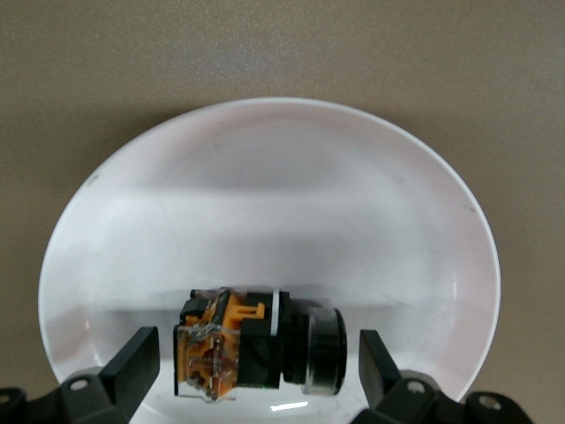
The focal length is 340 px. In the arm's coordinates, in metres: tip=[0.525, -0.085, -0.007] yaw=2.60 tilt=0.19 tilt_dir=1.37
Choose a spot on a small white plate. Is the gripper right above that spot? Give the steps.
Small white plate: pixel (312, 199)
Spot straight below the gripper: (262, 337)
Offset right in the image ≈ 0.022 m
Offset up in the image ≈ 0.069 m
Image right, in the arm's axes = (cos(yaw), sin(yaw)) = (cos(2.60), sin(2.60)) = (-0.857, 0.516)
Image up, in the arm's axes = (-sin(yaw), cos(yaw)) = (-0.516, -0.857)
Move = offset right · image right + offset up · image up = 0.022 · (-0.857, 0.516) + 0.069 · (-0.516, -0.857) = (-0.054, -0.048) m
New position = tip + move = (0.525, -0.085) + (-0.054, -0.048) = (0.471, -0.133) m
Length of the move = √((-0.054)² + (-0.048)²) = 0.072 m
Lined up (within 0.02 m)? 0.072 ≥ 0.02, so no
